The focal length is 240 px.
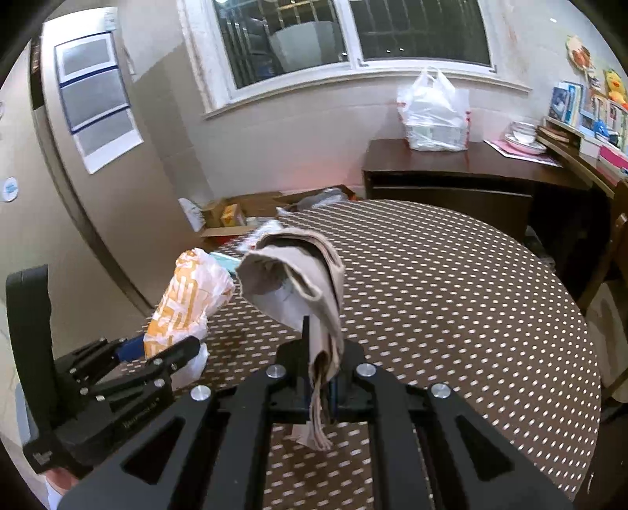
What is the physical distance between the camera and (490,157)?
0.641 metres

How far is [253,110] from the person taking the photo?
0.996 metres

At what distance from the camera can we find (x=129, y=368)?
0.221 metres

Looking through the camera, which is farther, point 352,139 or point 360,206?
point 352,139

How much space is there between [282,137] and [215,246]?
706 millimetres

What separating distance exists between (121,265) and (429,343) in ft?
3.261

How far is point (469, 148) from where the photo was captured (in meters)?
0.725

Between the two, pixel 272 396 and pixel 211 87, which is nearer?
pixel 272 396

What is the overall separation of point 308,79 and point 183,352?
115.3 cm

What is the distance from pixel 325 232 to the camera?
349 mm

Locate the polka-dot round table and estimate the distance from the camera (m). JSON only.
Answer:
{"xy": [451, 283], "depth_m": 0.235}

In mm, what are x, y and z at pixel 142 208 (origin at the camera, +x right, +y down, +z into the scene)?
(-714, -228, 795)

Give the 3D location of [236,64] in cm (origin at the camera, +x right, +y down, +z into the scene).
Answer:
(-44.1, -111.1, 95.4)

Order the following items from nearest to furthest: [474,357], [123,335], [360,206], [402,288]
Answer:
[474,357]
[402,288]
[360,206]
[123,335]

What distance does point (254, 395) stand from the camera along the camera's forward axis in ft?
0.206

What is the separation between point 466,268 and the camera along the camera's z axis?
243 mm

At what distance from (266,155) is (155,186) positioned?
58.8 centimetres

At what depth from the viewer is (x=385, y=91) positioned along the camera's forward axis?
805 mm
